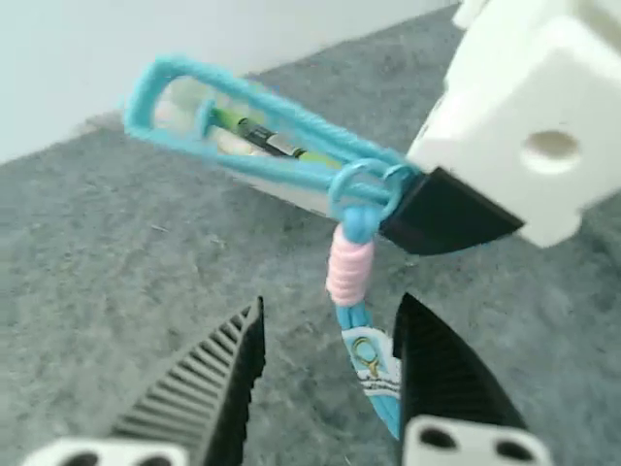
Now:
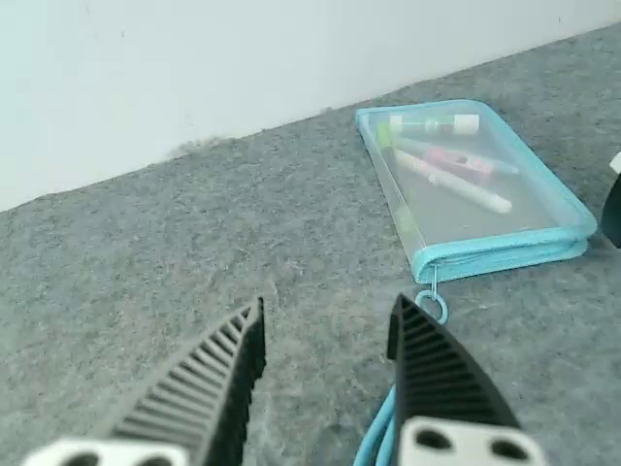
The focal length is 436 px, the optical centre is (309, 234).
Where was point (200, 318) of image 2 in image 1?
[113, 306]
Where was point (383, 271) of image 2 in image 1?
[310, 236]
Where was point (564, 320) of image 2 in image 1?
[489, 269]
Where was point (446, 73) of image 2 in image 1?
[370, 29]
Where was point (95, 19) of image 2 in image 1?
out of view
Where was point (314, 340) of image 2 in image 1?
hidden
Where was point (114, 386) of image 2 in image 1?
[15, 393]
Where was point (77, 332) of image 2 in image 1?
out of view
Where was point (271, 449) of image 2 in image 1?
hidden
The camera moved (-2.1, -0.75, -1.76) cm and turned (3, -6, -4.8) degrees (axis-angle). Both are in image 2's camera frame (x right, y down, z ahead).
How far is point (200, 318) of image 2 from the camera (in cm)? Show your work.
Match in image 1: (113, 306)
Lens distortion: small
Corrected for the turn = (113, 306) rotated by (-3, 6, 4.8) degrees = (158, 312)
Shift in x = 158 − 200 = -42 px
Pixels from centre = 158 − 309 = -151 px
Depth = (focal length × move right − pixels from centre × move ahead) / shift = (436 × (-2.1) − (-151) × (-1.76)) / (-42) = (-915.6 − 265.76) / (-42) = -1181.36 / (-42) = 28.1 cm
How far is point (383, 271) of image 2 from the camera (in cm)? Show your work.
Match in image 1: (310, 236)
Lens distortion: small
Corrected for the turn = (310, 236) rotated by (-3, 6, 4.8) degrees = (355, 261)
Shift in x = 355 − 383 = -28 px
Pixels from centre = 355 − 309 = 46 px
Depth = (focal length × move right − pixels from centre × move ahead) / shift = (436 × (-2.1) − 46 × (-1.76)) / (-28) = (-915.6 − (-80.96)) / (-28) = -834.64 / (-28) = 29.8 cm
